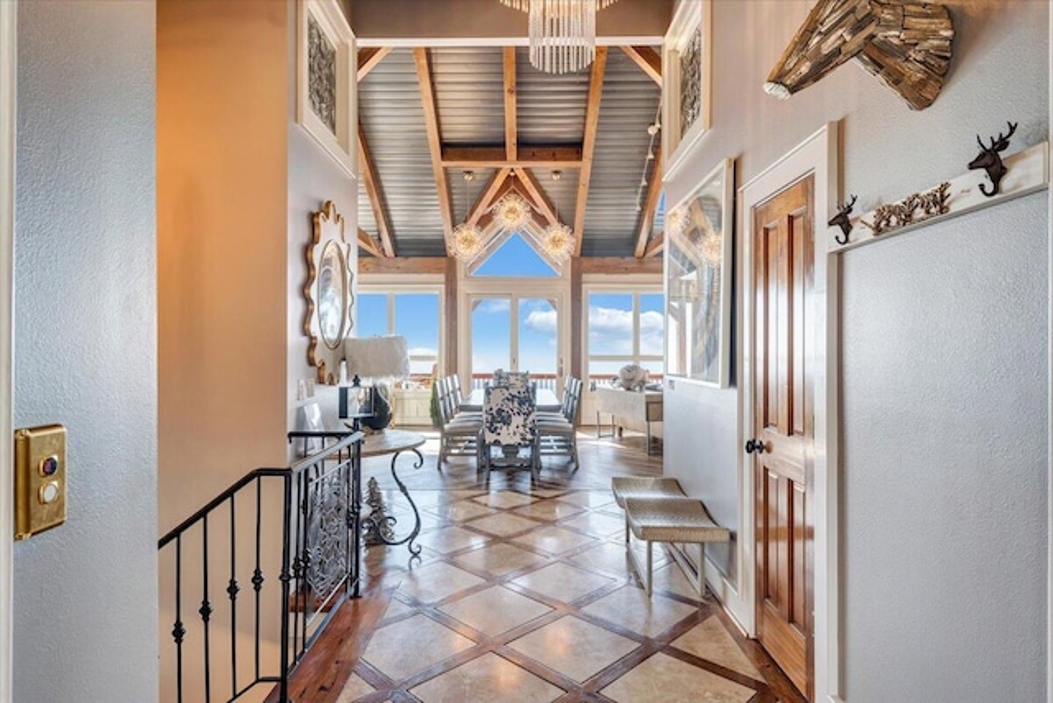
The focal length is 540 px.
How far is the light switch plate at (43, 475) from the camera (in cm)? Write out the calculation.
Edge pixels: (40, 426), (40, 533)
True size ≈ 13.3 cm
Size in pixels = 533 − 426 = 107 px
Distance = focal length × true size ÷ size in pixels = 540 × 13.3 ÷ 107 = 67.1 cm
